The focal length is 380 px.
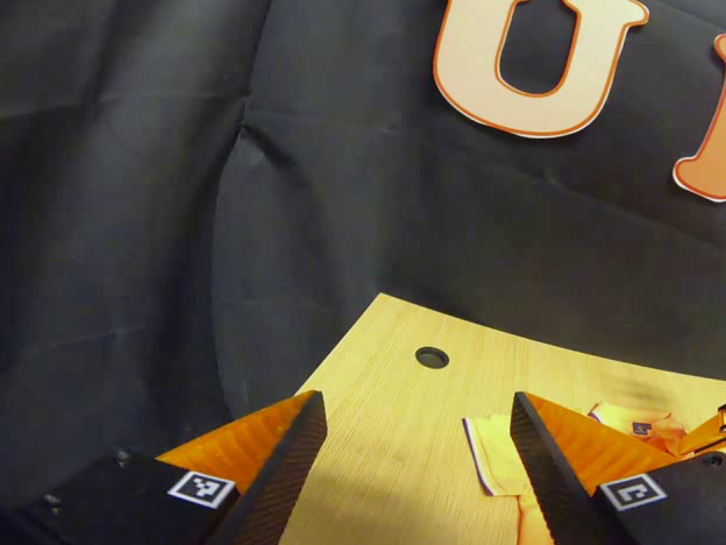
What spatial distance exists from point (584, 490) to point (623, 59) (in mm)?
614

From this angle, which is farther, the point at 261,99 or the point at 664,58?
the point at 261,99

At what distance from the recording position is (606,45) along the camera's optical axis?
0.37m

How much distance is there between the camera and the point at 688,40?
283 mm

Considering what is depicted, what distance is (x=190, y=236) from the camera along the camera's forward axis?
594mm

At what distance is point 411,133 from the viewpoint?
1.995 feet

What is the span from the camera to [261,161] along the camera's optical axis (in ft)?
2.00

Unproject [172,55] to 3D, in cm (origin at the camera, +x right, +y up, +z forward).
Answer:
(-29.3, 33.8, 40.0)

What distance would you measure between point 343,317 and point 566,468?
708 millimetres

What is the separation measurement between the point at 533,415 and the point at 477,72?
1.927 feet

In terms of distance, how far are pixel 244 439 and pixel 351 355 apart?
0.48 metres

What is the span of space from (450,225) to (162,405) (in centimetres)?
71.2

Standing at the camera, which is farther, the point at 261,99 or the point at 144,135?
the point at 261,99

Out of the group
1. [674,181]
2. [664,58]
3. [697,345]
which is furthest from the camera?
[697,345]

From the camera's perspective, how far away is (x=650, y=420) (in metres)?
0.43

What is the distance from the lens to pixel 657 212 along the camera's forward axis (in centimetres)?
45.7

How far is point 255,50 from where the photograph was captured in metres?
0.51

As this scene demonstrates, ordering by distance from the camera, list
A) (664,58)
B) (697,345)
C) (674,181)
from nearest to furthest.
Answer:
(664,58) < (674,181) < (697,345)

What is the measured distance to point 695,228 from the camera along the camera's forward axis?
0.43 metres

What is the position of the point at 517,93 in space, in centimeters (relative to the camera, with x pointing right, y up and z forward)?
(23.8, 32.1, 48.9)

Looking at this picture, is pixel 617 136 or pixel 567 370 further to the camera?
pixel 567 370

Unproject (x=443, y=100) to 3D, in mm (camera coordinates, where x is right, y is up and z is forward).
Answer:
(129, 327, 553)

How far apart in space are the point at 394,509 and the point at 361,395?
0.670 ft
